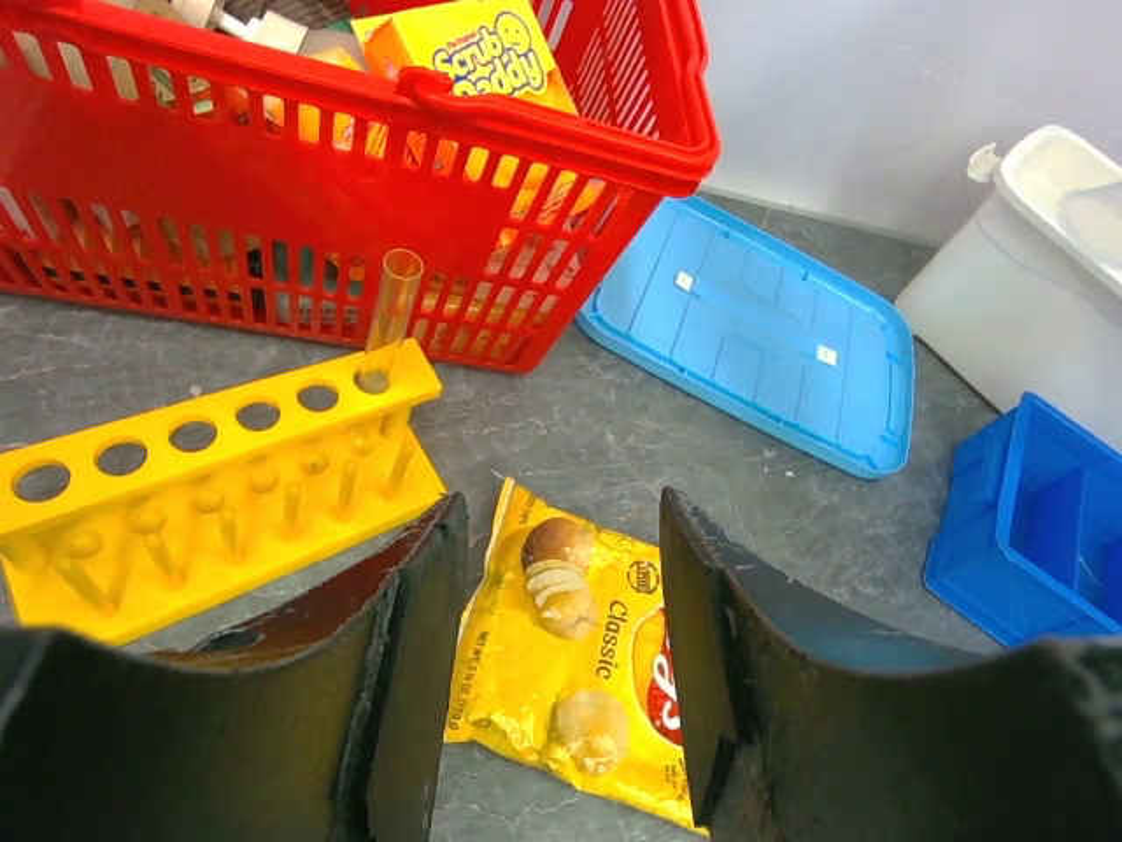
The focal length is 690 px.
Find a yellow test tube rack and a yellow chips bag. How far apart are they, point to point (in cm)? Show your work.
Yellow test tube rack: at (267, 474), depth ~ 41.8 cm
Yellow chips bag: at (563, 679), depth ~ 40.2 cm
Difference in the image plane ~ 21.7 cm
Depth difference = 41.8 - 40.2 = 1.6 cm
Total distance = sqrt(difference in the image plane**2 + depth difference**2) = sqrt(21.7**2 + 1.6**2) = 21.8 cm
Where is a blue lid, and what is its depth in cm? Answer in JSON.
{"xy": [719, 307], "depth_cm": 64.7}
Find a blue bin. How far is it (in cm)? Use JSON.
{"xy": [1058, 534], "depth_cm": 58.7}
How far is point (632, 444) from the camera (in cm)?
54.0
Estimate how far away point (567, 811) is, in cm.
38.7
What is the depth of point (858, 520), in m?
0.575
